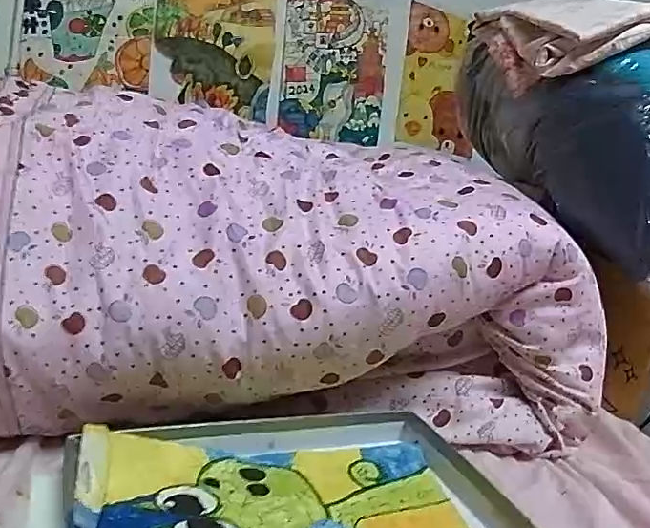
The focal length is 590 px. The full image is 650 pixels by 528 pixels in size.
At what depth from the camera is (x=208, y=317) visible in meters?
0.47

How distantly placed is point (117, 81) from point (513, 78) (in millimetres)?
737

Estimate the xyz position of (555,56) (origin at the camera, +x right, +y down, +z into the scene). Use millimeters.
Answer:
(304, -282, 698)

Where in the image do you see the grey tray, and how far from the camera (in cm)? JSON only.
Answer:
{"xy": [481, 499], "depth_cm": 48.6}

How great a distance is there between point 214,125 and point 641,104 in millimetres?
507

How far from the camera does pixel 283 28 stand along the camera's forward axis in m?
1.21

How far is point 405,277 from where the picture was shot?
51.8 centimetres

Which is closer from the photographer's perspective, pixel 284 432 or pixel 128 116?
pixel 284 432

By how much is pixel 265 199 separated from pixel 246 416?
212mm

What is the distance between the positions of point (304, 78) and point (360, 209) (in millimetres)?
785

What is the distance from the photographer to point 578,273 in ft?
1.93

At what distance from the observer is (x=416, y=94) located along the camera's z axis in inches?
55.31

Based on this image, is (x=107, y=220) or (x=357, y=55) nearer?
(x=107, y=220)

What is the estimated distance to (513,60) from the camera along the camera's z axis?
2.528ft

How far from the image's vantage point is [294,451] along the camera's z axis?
53.8 centimetres

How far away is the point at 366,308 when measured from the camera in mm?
507

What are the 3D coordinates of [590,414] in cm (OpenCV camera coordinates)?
(30.1, 15.2, 59.4)

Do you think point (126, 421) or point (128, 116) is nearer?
point (126, 421)
